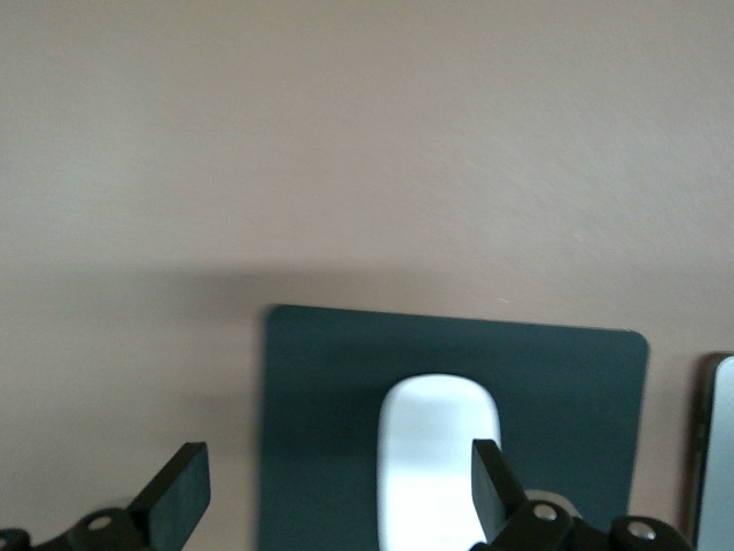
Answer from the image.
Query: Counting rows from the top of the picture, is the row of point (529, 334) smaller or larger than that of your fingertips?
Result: smaller
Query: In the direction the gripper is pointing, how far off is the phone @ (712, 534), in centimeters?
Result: ~6.6 centimeters
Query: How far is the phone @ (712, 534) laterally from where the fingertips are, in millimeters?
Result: 193 millimeters right
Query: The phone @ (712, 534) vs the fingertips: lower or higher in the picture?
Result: lower
